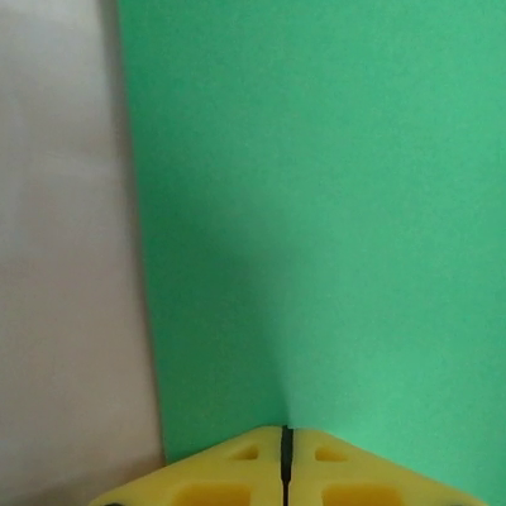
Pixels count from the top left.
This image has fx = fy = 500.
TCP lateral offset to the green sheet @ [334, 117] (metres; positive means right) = 0.008
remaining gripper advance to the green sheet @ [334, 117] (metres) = 0.015
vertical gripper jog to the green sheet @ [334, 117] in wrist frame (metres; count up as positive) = 0.059
